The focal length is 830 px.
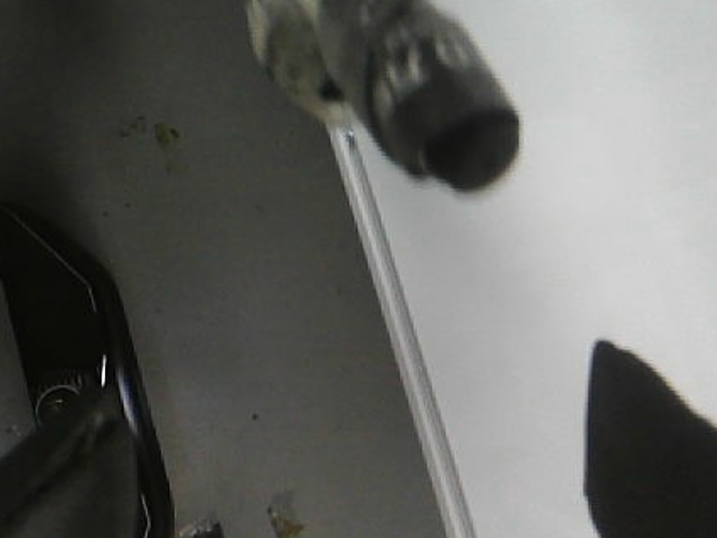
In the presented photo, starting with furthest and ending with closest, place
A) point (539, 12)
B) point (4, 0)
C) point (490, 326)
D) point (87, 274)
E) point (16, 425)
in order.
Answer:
point (4, 0)
point (87, 274)
point (16, 425)
point (490, 326)
point (539, 12)

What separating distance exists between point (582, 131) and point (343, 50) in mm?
218

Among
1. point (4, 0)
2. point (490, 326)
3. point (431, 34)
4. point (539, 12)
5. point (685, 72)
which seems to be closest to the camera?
point (431, 34)

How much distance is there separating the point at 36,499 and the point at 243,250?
0.947 metres

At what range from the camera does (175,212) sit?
1025 mm

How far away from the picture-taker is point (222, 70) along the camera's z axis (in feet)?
3.475

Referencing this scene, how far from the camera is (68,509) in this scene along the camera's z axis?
9.3 centimetres

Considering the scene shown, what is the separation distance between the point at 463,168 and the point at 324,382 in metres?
0.909

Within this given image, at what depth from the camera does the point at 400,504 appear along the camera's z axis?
991mm

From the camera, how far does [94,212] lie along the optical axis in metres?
1.014

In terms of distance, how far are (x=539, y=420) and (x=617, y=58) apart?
152 mm

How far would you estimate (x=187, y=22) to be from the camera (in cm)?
106.5

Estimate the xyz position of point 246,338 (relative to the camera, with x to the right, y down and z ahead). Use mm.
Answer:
(-135, 83, 1007)

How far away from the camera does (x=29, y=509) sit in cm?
8.4

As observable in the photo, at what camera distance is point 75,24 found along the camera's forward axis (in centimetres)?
105.0

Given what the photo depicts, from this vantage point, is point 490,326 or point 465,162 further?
point 490,326

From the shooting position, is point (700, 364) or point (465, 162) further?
point (700, 364)

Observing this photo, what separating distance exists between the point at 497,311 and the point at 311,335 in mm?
661

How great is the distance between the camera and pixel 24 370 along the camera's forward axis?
825 mm

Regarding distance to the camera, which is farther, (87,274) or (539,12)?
(87,274)

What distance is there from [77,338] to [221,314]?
179 mm

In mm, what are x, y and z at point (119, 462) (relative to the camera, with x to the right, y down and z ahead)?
(-30, 24, 108)

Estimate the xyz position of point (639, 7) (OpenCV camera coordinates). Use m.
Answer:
(0.103, -0.096, 0.300)
